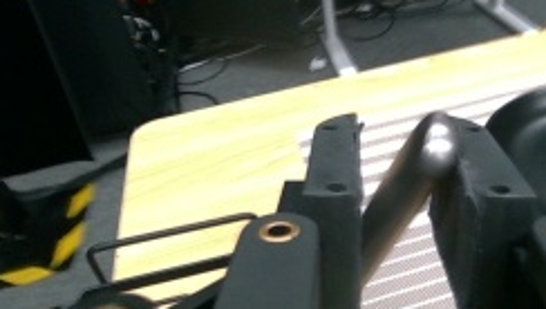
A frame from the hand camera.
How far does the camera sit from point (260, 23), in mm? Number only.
1752
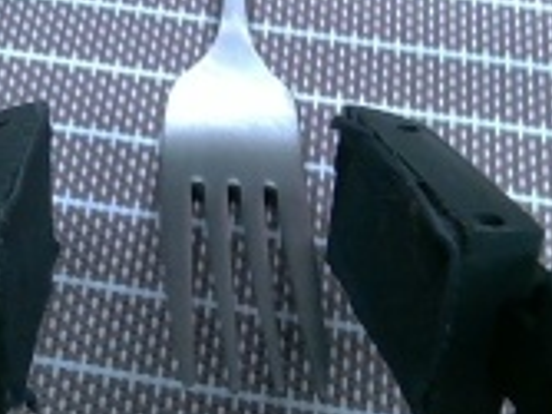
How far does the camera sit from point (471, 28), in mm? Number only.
138
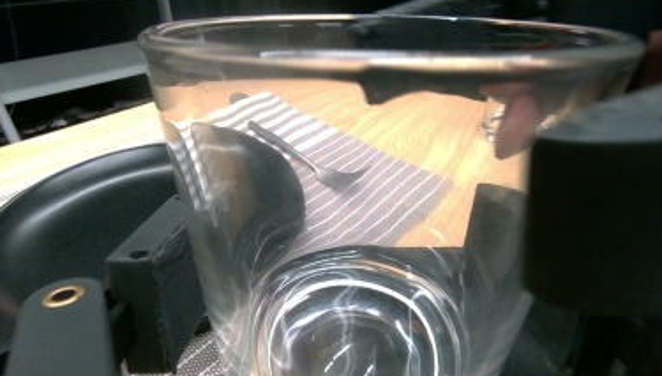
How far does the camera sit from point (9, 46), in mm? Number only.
1471
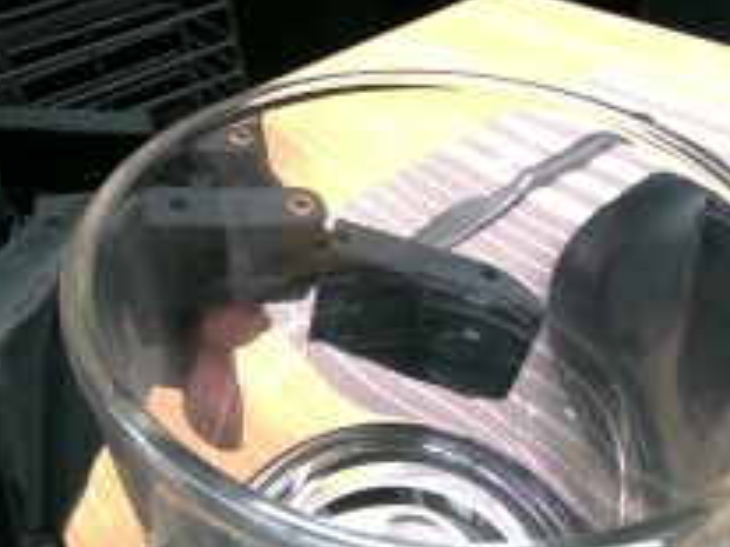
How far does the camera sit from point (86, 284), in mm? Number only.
73
